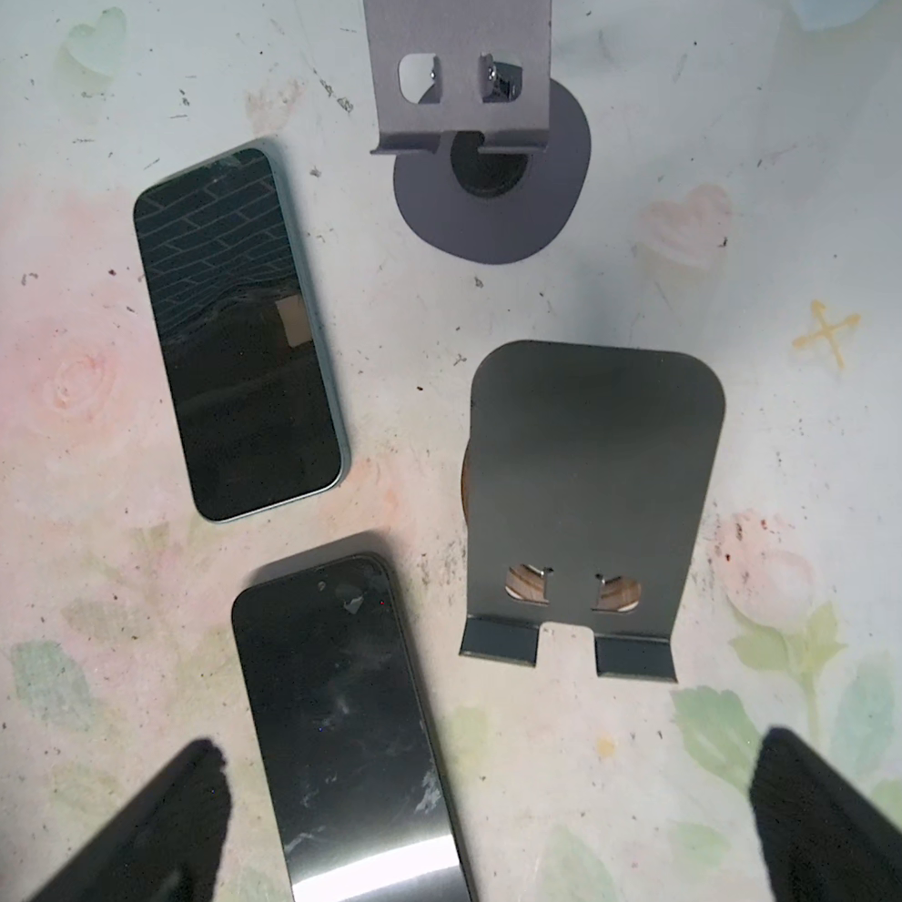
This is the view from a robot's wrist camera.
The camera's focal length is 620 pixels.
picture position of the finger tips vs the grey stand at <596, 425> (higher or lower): lower
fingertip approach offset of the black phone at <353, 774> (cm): 9.8
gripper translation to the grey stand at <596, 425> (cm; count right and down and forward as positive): [+3.4, -0.9, +8.8]
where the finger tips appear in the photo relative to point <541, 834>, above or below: above
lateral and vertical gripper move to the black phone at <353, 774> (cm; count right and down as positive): [-4.9, +14.2]
